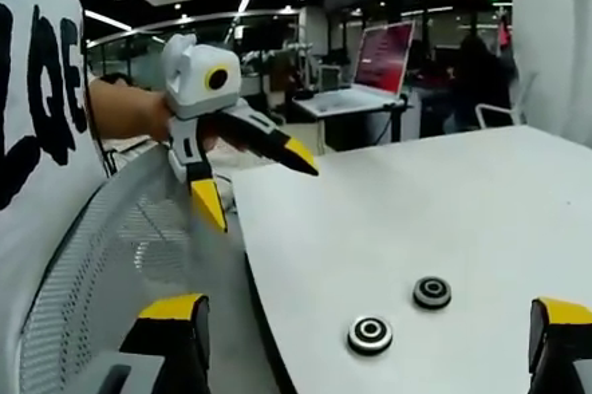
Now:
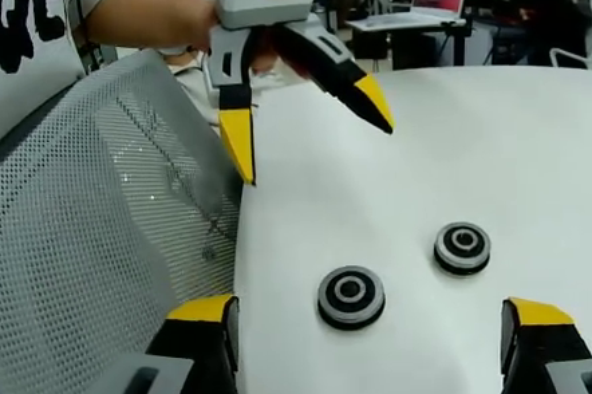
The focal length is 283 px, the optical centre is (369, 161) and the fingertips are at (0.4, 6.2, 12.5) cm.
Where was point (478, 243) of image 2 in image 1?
[442, 288]
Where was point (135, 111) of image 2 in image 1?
[152, 210]
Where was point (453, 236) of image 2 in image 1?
[425, 286]
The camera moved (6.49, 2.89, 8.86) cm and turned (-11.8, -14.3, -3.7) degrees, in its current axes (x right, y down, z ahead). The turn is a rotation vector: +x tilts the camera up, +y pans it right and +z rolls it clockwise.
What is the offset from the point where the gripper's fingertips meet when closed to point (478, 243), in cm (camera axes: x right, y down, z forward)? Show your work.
In image 1: (442, 288)
Lens distortion: significant, but it mostly cancels in the depth
Without the rotation = (442, 288) rotated by (11.8, 14.3, 3.7) degrees = (509, 238)
Disparity in x = 509 - 478 = 31 px
Pixels from centre = 509 - 369 = 140 px
Depth = (focal length * move right - pixels from centre * move ahead) / disparity = (283 * 6.49 - 140 * 8.86) / 31 = (1836.67 - 1240.4) / 31 = 596.27 / 31 = 19.2 cm
Right of the camera ~ 8.0 cm
Down from the camera ~ 6.0 cm
From the fingertips = (right, down, depth) - fingertips = (8.0, 6.0, 19.2) - (0.4, 6.2, 12.5) = (7.6, -0.2, 6.7) cm
Between the fingers? no
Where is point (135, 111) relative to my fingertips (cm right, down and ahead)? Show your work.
In image 1: (152, 210)
Lens distortion: too large to triangulate
Depth by eye ~ 18.3 cm
Right of the camera ~ -20.5 cm
Down from the camera ~ -4.3 cm
From the fingertips = (right, down, depth) - fingertips = (-20.5, -4.3, 18.3) - (0.4, 6.2, 12.5) = (-20.9, -10.5, 5.8) cm
Between the fingers? no
